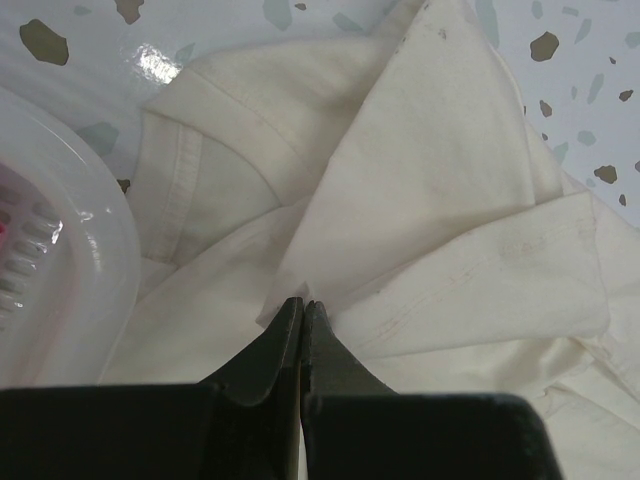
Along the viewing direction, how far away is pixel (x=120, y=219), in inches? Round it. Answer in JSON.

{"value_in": 3}

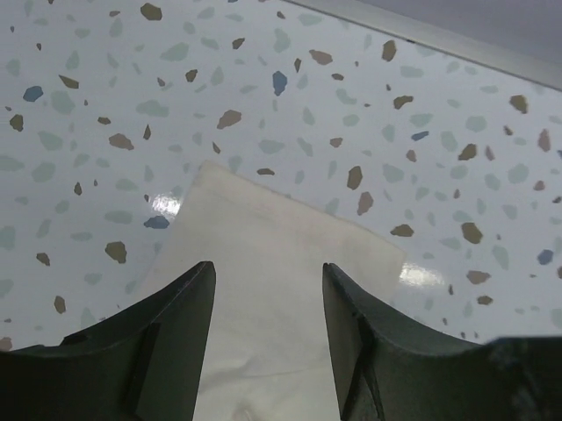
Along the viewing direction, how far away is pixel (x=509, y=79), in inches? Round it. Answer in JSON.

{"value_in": 12}

